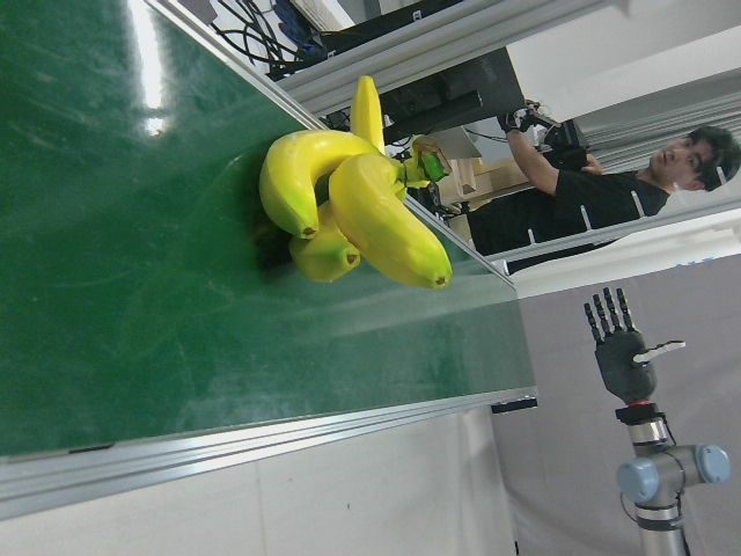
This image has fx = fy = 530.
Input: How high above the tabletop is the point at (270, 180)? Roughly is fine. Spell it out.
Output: two centimetres
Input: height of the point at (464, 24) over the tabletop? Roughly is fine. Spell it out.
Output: fourteen centimetres
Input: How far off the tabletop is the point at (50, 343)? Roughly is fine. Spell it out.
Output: zero centimetres
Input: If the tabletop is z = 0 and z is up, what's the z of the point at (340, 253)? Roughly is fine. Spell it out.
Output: four centimetres
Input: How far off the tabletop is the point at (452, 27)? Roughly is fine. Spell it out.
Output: thirteen centimetres
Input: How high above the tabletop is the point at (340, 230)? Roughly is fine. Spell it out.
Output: four centimetres
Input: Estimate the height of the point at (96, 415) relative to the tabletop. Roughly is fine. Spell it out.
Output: zero centimetres
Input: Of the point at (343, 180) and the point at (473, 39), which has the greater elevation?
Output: the point at (473, 39)
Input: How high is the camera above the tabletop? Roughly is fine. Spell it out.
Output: twenty centimetres
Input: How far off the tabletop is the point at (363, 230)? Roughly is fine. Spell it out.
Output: six centimetres
